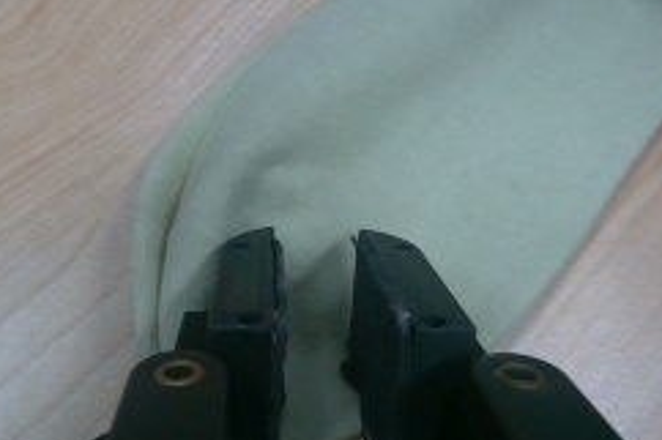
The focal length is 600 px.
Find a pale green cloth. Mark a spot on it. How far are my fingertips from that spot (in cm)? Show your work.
Where the fingertips would meet: pixel (310, 302), depth ≈ 11.4 cm
Pale green cloth: pixel (441, 118), depth ≈ 11.4 cm
Ahead = object depth - fingertip depth = 11.4 - 11.4 = 0.0 cm
Right of the fingertips ≈ 2.5 cm
Down from the fingertips ≈ -3.5 cm
Distance = √(ahead² + right² + down²) = √(0.0² + 2.5² + (-3.5)²) = 4.3 cm
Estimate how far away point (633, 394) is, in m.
0.115
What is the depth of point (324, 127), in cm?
10.7
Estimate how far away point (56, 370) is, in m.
0.110
